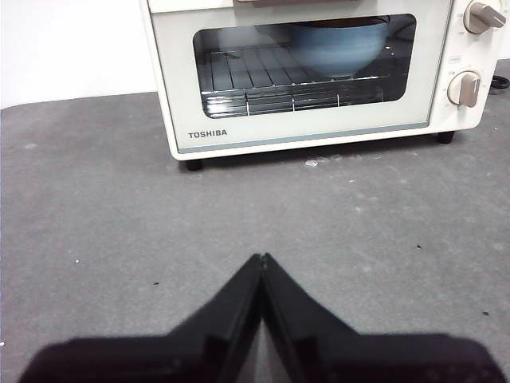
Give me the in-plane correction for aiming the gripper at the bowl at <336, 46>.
7.3 centimetres right; 8.0 centimetres up
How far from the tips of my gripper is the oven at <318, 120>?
~30.3 centimetres
